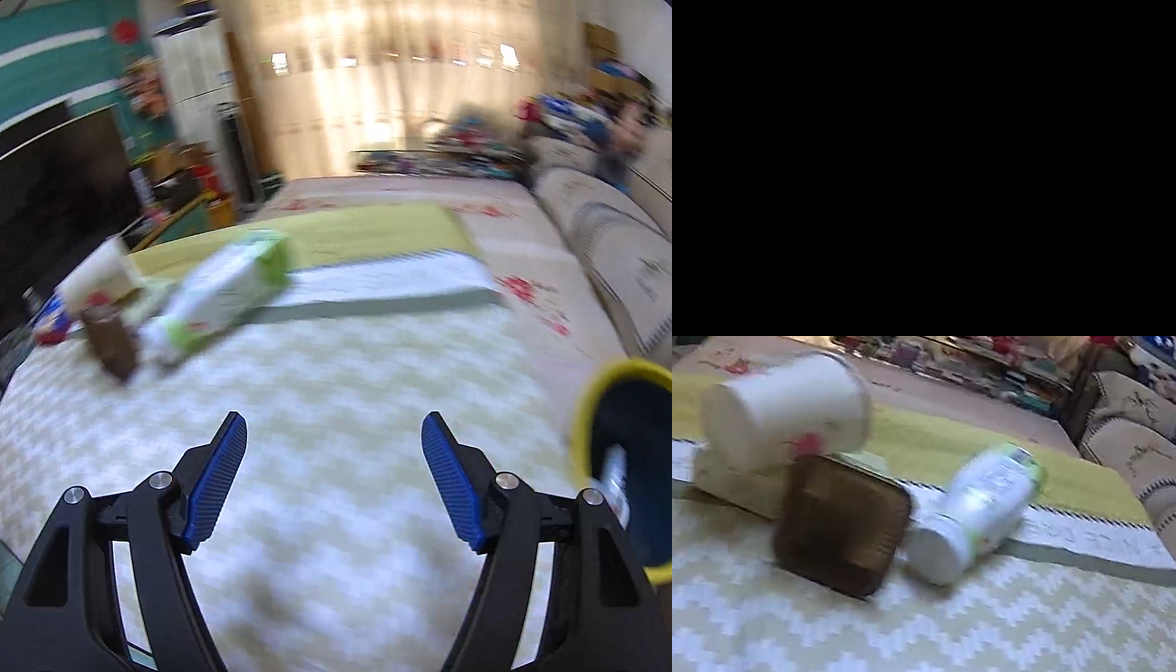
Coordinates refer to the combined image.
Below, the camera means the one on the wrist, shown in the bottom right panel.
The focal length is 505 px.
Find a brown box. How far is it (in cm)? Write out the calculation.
Position in the image: (842, 536)
Edge pixels: (813, 581), (865, 461)
Size in the image = √((865 - 813)² + (581 - 461)²) = 131 px
True size ≈ 7.5 cm
Distance = focal length · true size / size in the image = 505 · 7.5 / 131 = 28.9 cm
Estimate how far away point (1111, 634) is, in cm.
33.0
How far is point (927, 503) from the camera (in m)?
0.392
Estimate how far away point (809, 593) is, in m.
0.284
